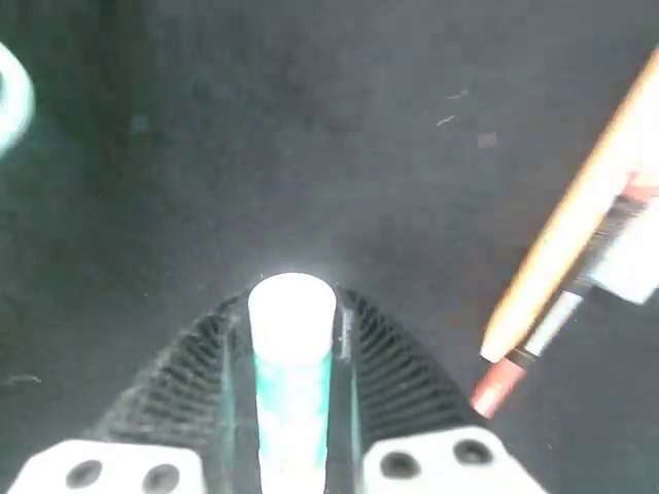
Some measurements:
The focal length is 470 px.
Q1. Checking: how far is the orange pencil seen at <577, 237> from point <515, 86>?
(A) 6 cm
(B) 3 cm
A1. (A)

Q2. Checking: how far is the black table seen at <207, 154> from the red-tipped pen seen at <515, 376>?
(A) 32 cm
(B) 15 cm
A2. (B)

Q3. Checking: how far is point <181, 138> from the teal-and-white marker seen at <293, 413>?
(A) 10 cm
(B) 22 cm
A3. (A)

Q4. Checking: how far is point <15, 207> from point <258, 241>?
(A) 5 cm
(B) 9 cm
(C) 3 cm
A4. (B)

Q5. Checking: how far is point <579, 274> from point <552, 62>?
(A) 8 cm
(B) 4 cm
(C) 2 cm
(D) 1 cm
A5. (A)

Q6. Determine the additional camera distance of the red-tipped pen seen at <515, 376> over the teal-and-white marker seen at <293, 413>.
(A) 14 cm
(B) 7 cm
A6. (B)

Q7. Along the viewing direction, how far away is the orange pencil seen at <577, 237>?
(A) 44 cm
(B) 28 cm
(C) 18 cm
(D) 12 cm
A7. (C)

